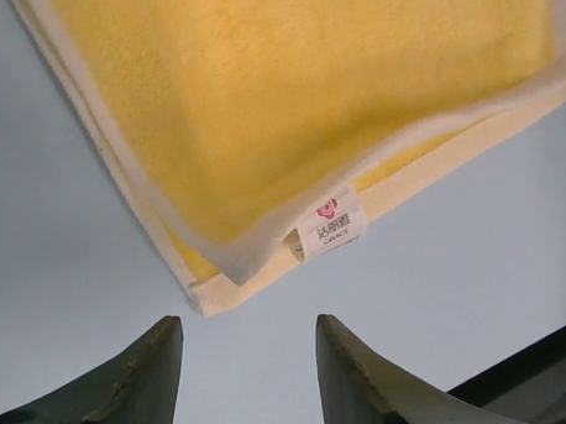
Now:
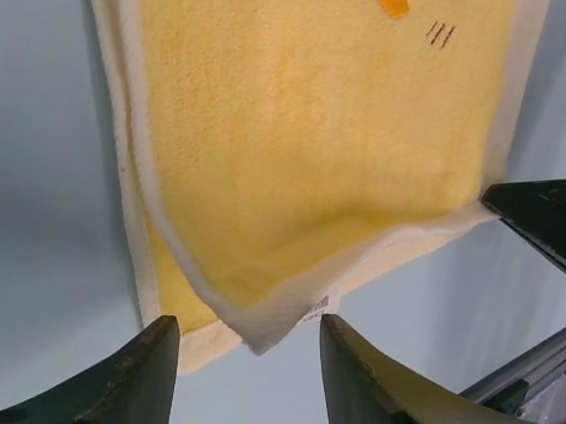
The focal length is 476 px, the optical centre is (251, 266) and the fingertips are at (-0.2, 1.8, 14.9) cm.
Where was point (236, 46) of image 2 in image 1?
[161, 5]
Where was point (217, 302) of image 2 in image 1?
[203, 245]
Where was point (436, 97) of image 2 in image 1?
out of view
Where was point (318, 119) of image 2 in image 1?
[286, 39]
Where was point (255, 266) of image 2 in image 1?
[247, 203]
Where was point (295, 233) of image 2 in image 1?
[299, 159]
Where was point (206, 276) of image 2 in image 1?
[191, 224]
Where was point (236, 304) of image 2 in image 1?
[218, 243]
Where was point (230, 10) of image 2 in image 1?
out of view
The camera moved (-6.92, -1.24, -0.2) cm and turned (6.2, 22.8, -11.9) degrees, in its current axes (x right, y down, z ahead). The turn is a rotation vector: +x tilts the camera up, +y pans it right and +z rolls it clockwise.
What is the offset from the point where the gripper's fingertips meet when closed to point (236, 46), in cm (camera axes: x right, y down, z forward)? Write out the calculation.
Same point in image 1: (161, 5)
Lens distortion: small
Without the rotation = (161, 5) rotated by (-6.2, -22.8, 11.9) degrees = (11, 3)
Shift in x = 11 - 236 = -225 px
Pixels from centre = 11 - 251 = -240 px
Depth = (focal length * move right - pixels from centre * move ahead) / shift = (476 * (-6.92) - (-240) * (-0.2)) / (-225) = (-3293.92 - 48) / (-225) = -3341.92 / (-225) = 14.9 cm
Right of the camera = (x - centre x) * depth / focal length = (236 - 251) * 14.9 / 476 = -0.5 cm
Down from the camera = (y - centre y) * depth / focal length = (46 - 266) * 14.9 / 476 = -6.9 cm
From the fingertips = (right, down, depth) - fingertips = (-0.5, -6.9, 14.9) - (-0.2, 1.8, 14.9) = (-0.3, -8.7, 0.0) cm
Is that point where the fingertips would close? no
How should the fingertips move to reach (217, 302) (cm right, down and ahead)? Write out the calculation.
Same point in image 1: (203, 245)
Lens distortion: small
Without the rotation = (203, 245) rotated by (-6.2, -22.8, 11.9) degrees = (-6, 265)
Shift in x = -6 - 217 = -223 px
Pixels from centre = -6 - 251 = -257 px
Depth = (focal length * move right - pixels from centre * move ahead) / shift = (476 * (-6.92) - (-257) * (-0.2)) / (-223) = (-3293.92 - 51.4) / (-223) = -3345.32 / (-223) = 15.0 cm
Right of the camera = (x - centre x) * depth / focal length = (217 - 251) * 15.0 / 476 = -1.1 cm
Down from the camera = (y - centre y) * depth / focal length = (302 - 266) * 15.0 / 476 = 1.1 cm
From the fingertips = (right, down, depth) - fingertips = (-1.1, 1.1, 15.0) - (-0.2, 1.8, 14.9) = (-0.9, -0.7, 0.1) cm
Is that point where the fingertips would close? maybe
